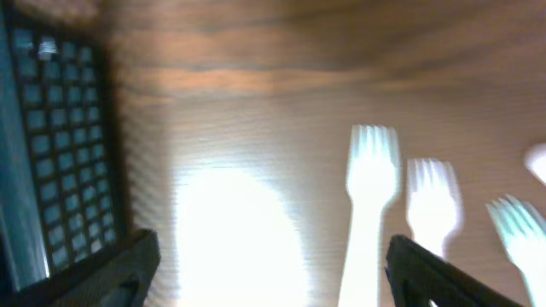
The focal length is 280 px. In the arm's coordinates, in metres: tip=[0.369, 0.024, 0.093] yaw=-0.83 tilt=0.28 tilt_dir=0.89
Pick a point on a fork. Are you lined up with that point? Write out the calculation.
Fork: pixel (374, 156)
Where the gripper would land: (277, 177)
Offset right in the picture ~ 0.068 m
Offset up in the picture ~ 0.016 m
Picture right, in the arm's axes = (cos(yaw), sin(yaw)) = (cos(-0.83), sin(-0.83)) = (0.675, -0.738)
Picture up, in the arm's axes = (-sin(yaw), cos(yaw)) = (0.738, 0.675)
Move = offset right * picture right + offset up * picture up = 0.068 * (0.675, -0.738) + 0.016 * (0.738, 0.675) = (0.058, -0.039) m
New position = tip + move = (0.369, 0.024) + (0.058, -0.039) = (0.427, -0.015) m
Length of the move = sqrt(0.058**2 + (-0.039)**2) = 0.070 m
Lined up (within 0.02 m)? 0.070 >= 0.02, so no
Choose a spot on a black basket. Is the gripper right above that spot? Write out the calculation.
Black basket: pixel (63, 220)
Where the gripper would land: (277, 177)
Offset right in the picture ~ -0.114 m
Offset up in the picture ~ -0.010 m
Picture right, in the arm's axes = (cos(yaw), sin(yaw)) = (cos(-0.83), sin(-0.83)) = (0.675, -0.738)
Picture up, in the arm's axes = (-sin(yaw), cos(yaw)) = (0.738, 0.675)
Move = offset right * picture right + offset up * picture up = -0.114 * (0.675, -0.738) + (-0.010) * (0.738, 0.675) = (-0.084, 0.077) m
New position = tip + move = (0.369, 0.024) + (-0.084, 0.077) = (0.285, 0.101) m
Length of the move = sqrt((-0.084)**2 + 0.077**2) = 0.114 m
Lined up (within 0.02 m)? 0.114 >= 0.02, so no
